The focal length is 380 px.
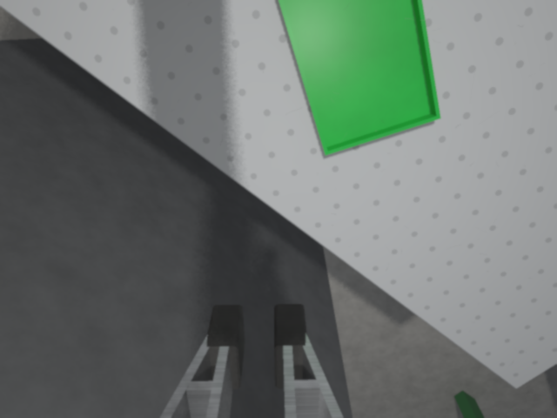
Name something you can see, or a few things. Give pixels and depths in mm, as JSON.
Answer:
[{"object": "tray", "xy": [363, 67], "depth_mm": 368}]

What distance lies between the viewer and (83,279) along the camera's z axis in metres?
0.60

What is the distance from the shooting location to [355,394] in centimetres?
182.3

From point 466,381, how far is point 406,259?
167.2cm

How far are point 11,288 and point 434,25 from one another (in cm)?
60.2

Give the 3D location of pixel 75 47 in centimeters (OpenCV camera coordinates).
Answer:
(-19.7, -15.6, 36.7)

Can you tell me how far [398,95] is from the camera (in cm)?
37.9

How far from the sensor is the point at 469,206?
0.43 m

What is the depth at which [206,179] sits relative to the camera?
117.0cm

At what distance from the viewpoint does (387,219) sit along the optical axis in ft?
1.45

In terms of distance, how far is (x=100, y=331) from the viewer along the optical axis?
0.56 m

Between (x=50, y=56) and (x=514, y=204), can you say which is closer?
(x=514, y=204)

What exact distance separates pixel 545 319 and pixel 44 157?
89.1cm

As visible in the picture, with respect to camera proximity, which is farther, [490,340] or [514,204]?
[490,340]

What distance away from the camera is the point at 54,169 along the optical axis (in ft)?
2.44

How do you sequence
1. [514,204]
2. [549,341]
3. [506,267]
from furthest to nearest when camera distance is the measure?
[549,341], [506,267], [514,204]

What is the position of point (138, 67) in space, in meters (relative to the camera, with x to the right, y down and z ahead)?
(-0.138, -0.140, 0.374)

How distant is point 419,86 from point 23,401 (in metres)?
0.55
